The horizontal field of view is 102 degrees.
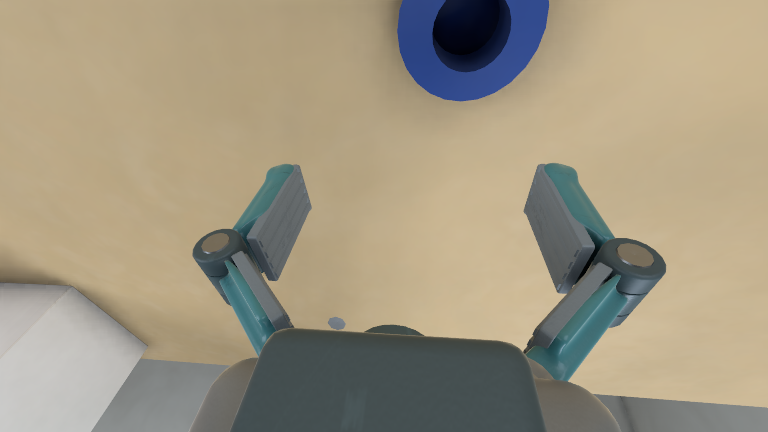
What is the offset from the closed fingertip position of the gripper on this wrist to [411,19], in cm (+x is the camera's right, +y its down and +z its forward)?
(0.0, -8.0, 1.2)

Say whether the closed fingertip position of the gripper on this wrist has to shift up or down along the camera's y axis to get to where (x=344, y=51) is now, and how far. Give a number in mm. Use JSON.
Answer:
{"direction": "up", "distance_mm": 88}

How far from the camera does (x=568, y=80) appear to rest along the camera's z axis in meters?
0.19

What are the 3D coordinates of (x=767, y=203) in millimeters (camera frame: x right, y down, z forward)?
(286, -9, 231)

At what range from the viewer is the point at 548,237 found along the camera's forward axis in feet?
0.36

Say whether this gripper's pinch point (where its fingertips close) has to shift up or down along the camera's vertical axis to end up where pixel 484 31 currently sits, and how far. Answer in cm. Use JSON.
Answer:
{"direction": "up", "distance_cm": 8.9}

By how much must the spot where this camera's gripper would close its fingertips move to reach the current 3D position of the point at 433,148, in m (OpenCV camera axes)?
(0.023, -0.037, 0.092)

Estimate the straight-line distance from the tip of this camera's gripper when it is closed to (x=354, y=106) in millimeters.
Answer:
104

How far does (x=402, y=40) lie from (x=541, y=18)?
0.07 meters

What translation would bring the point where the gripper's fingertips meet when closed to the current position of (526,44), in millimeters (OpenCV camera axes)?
(56, -70, 14)

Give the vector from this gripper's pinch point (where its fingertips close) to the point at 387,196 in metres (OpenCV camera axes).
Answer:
(-0.010, -0.004, 0.127)

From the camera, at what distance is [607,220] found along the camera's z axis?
0.841ft

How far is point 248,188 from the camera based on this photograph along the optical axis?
0.892 feet

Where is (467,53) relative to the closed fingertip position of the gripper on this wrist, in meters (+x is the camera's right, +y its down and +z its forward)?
(0.035, -0.081, 0.044)

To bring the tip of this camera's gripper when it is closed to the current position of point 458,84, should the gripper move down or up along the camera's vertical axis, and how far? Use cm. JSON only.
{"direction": "up", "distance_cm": 5.7}

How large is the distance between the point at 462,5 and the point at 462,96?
0.05 metres

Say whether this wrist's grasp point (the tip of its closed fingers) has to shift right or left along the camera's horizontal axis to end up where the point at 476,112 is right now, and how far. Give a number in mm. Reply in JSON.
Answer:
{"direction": "right", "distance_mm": 49}

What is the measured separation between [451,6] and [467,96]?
0.05 m

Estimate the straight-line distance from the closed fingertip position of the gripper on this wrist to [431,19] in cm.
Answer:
8.0

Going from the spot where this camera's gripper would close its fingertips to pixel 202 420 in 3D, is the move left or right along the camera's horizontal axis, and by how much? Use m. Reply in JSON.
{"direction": "left", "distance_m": 0.042}
